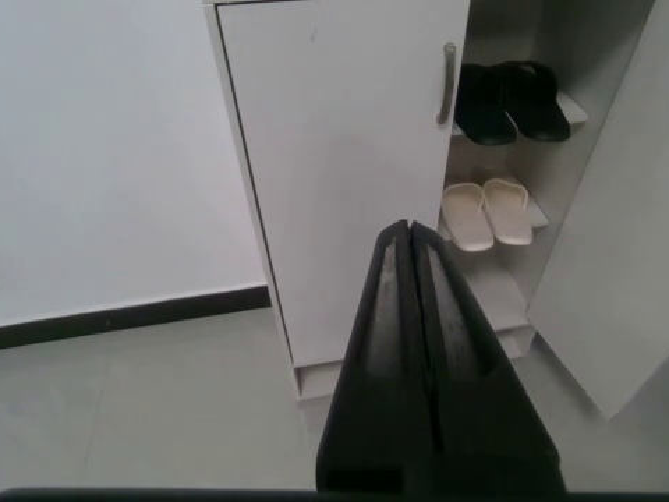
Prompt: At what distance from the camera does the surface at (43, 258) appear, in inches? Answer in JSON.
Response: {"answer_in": 32.6}

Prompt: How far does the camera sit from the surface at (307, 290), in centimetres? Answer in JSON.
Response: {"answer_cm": 61.4}

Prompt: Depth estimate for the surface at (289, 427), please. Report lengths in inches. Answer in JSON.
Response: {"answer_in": 32.3}

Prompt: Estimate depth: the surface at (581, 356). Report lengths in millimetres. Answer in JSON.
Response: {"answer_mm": 700}

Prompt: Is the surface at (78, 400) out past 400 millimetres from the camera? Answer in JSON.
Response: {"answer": true}

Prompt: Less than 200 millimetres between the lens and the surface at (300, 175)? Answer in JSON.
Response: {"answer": false}

